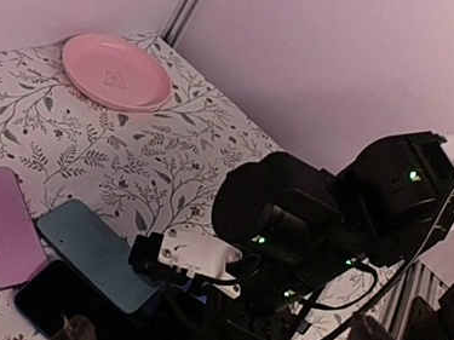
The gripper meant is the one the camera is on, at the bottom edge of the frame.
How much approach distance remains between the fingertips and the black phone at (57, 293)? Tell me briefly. Estimated 7.6 inches.
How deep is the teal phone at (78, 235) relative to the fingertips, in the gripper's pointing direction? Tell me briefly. Around 10.6 inches forward.
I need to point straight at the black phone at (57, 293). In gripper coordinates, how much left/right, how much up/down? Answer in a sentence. Shift 6.3 inches left and 8.2 inches down.
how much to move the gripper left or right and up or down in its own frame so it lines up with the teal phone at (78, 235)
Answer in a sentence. The gripper should go 6.2 inches left and 7.8 inches down.
